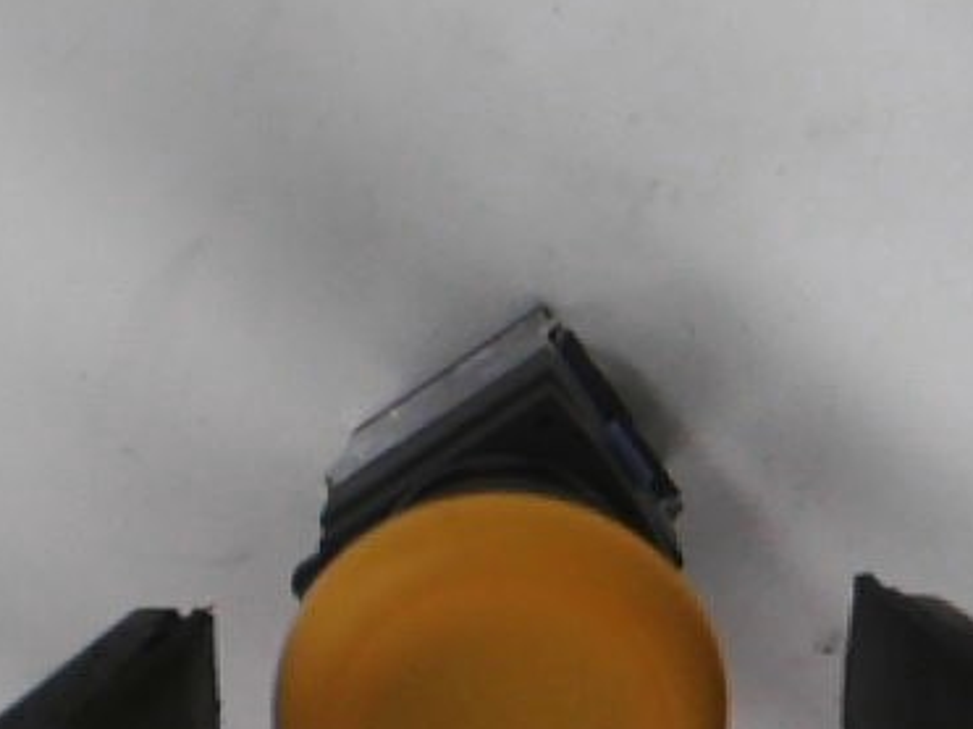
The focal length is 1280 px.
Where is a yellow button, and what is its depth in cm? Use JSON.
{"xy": [502, 685], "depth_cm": 10.5}
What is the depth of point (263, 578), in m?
0.19
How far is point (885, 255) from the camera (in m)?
0.18
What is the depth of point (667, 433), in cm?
18.2
